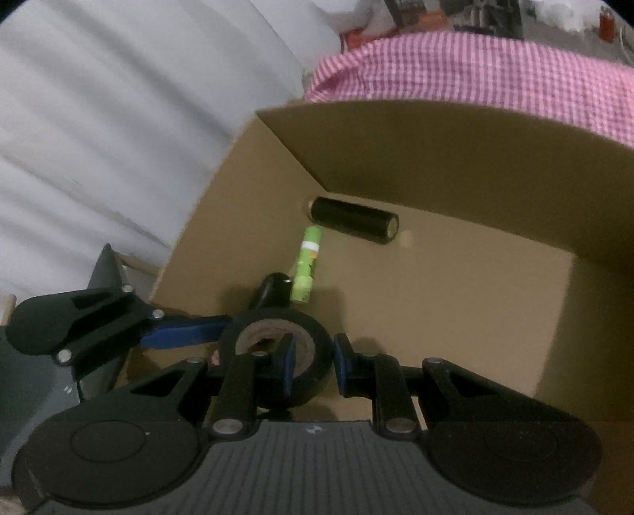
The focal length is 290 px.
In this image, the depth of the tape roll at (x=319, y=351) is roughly 0.14 m.
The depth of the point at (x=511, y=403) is 0.06 m.
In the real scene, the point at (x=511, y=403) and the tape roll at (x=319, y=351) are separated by 0.10 m, point to point.
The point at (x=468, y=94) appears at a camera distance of 0.23 m.
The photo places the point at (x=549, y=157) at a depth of 0.10 m.
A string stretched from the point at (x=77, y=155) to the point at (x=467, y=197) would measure 1.06 m.
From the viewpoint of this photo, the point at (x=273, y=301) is 0.24 m away.
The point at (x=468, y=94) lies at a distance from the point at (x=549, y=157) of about 0.18 m.
